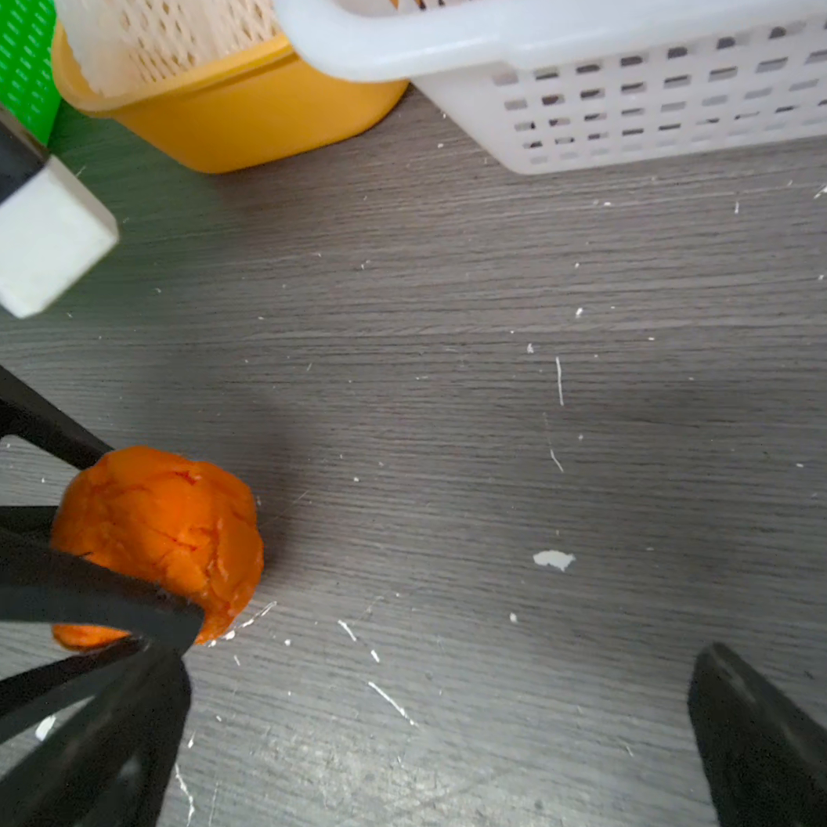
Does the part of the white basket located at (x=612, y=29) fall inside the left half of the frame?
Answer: No
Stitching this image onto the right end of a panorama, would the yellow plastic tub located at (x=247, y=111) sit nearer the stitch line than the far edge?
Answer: Yes
